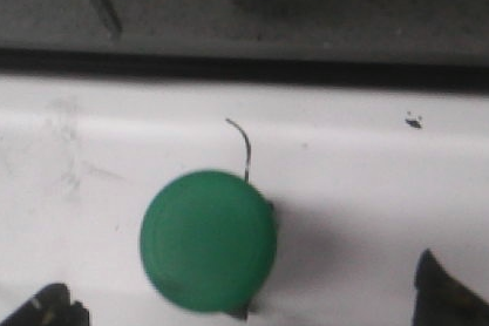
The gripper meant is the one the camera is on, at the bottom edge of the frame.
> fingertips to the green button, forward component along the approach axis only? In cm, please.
4.2 cm along the approach axis.
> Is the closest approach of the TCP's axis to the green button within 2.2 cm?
yes
